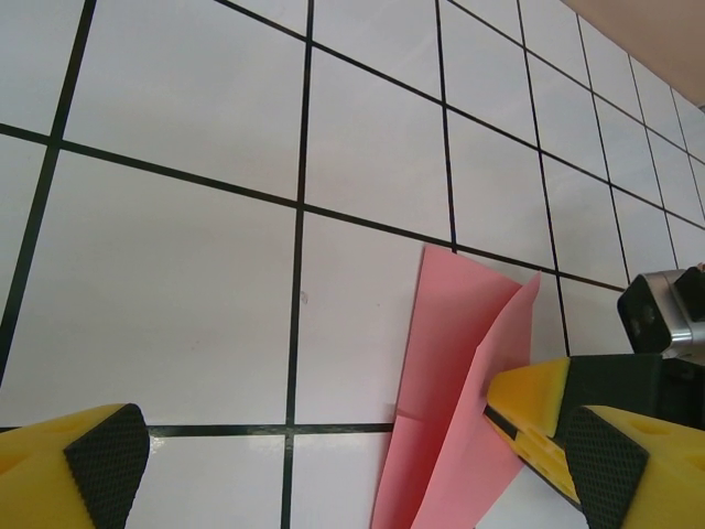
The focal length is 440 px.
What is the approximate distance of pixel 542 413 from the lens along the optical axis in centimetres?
17.9

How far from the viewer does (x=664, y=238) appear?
0.420 m

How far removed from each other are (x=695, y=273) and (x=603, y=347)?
0.378ft

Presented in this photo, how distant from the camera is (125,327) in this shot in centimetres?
15.5

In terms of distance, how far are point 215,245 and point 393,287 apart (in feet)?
0.302

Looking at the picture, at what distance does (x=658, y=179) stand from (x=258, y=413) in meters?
0.477

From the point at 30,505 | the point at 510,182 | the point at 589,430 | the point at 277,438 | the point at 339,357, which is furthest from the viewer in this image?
the point at 510,182

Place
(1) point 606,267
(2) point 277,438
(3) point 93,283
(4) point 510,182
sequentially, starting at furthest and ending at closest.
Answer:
(1) point 606,267
(4) point 510,182
(2) point 277,438
(3) point 93,283

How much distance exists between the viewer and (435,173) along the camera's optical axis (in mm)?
265

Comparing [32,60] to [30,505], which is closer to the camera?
[30,505]

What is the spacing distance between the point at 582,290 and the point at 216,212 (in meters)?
0.266

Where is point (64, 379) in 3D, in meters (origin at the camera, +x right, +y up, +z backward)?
(-0.094, -0.037, -0.142)

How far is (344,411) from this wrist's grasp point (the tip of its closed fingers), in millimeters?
103

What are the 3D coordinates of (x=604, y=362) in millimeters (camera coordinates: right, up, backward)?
(105, -39, -180)

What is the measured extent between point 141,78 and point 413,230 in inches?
5.89

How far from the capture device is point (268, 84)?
0.710 ft

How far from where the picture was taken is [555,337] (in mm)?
287

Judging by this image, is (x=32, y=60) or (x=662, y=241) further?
(x=662, y=241)

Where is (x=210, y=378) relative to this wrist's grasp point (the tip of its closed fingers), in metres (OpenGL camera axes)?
(-0.055, -0.008, -0.072)

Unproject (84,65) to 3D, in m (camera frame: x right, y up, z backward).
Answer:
(-0.106, 0.080, -0.171)

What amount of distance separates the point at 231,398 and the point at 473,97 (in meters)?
0.258

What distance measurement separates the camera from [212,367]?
0.549 feet

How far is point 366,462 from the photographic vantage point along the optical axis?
191 millimetres

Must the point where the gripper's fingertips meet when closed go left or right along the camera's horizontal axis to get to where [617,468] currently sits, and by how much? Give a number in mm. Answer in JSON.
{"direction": "right", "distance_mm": 46}

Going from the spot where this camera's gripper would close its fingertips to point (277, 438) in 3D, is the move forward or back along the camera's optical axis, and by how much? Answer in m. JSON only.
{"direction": "forward", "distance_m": 0.080}

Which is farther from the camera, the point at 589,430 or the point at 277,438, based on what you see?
the point at 277,438

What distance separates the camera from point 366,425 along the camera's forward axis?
19.6 cm
